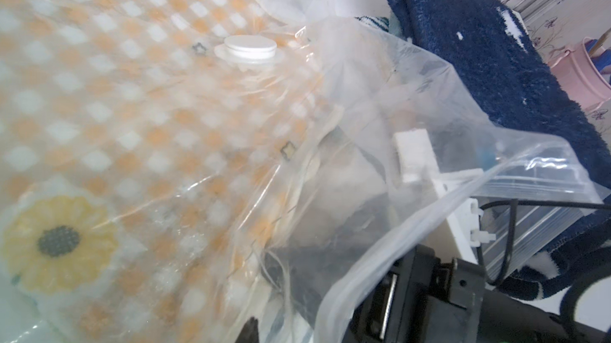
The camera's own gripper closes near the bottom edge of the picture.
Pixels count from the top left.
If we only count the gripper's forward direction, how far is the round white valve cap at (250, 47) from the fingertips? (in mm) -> about 215 millimeters
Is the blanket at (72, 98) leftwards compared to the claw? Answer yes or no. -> yes
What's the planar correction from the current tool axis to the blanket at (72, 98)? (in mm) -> 147 millimeters to the left and 45 millimeters up
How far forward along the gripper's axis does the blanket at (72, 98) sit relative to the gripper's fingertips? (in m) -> about 0.123 meters
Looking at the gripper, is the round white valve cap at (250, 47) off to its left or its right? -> left
